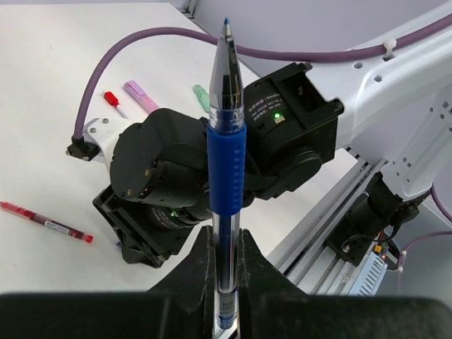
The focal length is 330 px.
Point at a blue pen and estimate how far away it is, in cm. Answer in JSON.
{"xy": [227, 129], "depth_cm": 8.2}
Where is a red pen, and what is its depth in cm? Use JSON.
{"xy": [49, 223], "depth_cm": 39.5}
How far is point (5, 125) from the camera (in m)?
0.46
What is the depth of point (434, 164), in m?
0.43
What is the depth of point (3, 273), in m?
0.35
